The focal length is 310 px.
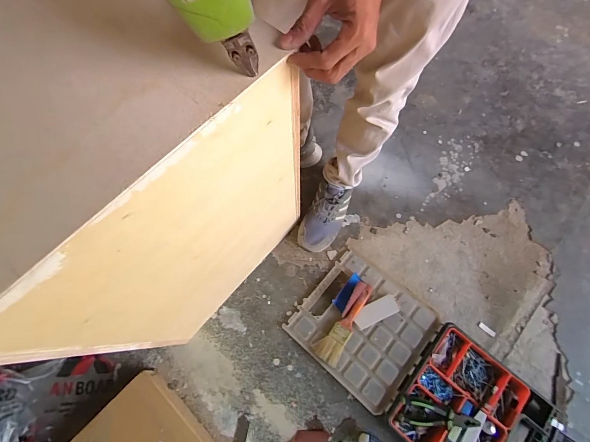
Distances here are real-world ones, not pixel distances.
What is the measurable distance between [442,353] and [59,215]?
30.36 inches

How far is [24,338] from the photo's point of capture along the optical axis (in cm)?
32.1

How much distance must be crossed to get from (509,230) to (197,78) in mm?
906

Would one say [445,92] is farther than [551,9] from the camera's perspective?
No

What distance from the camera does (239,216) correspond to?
21.41 inches

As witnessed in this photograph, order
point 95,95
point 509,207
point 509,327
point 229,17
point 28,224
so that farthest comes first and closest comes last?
point 509,207 → point 509,327 → point 95,95 → point 28,224 → point 229,17

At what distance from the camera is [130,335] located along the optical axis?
509 millimetres

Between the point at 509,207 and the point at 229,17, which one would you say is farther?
the point at 509,207

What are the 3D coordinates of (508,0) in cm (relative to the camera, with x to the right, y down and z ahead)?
(86.8, -89.5, 119.5)

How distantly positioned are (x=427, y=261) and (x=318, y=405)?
460 mm

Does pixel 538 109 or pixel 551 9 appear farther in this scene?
pixel 551 9

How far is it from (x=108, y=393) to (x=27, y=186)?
0.638 m

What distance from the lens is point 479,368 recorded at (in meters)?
0.703

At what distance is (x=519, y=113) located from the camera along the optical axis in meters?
0.998

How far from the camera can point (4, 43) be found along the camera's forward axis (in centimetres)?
36.4

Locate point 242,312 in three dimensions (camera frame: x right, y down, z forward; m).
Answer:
(-0.134, 0.238, 0.815)

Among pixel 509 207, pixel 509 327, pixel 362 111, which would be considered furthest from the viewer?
pixel 509 207

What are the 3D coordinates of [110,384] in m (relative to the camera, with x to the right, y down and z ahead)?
(-0.432, 0.383, 0.754)

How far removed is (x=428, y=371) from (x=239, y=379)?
1.465ft

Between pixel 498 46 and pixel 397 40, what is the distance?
3.189 feet

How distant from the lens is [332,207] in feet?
2.706

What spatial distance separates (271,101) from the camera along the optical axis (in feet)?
1.266

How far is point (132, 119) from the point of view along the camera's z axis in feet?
1.046
